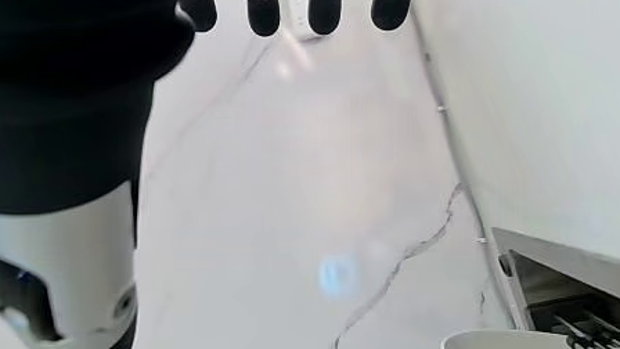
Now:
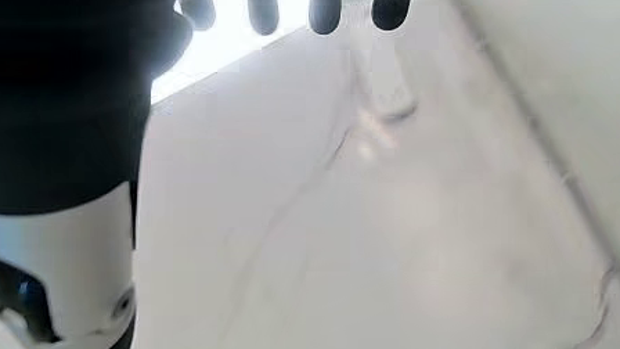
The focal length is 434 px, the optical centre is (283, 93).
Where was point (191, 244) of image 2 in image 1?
hidden
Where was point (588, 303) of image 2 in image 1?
[438, 210]
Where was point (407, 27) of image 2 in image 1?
out of view
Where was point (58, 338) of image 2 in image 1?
on the gripper
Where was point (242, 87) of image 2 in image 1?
out of view
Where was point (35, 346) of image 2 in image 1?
on the gripper
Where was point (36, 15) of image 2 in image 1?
on the gripper
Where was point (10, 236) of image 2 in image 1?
on the gripper
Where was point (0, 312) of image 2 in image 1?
on the gripper
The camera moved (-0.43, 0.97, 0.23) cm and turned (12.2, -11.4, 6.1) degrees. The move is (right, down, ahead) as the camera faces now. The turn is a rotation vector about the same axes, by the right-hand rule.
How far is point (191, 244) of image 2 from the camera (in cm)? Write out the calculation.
In image 1: hidden, so can't triangulate
Estimated depth ≈ 86.7 cm
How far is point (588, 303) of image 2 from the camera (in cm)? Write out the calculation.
In image 1: (438, 210)
Lens distortion: small
Without the rotation = (438, 210) rotated by (-12.2, 11.4, -6.1) degrees = (584, 310)
Parallax in y = 310 - 303 = 7 px, too small to triangulate
Estimated depth ≈ 56.9 cm
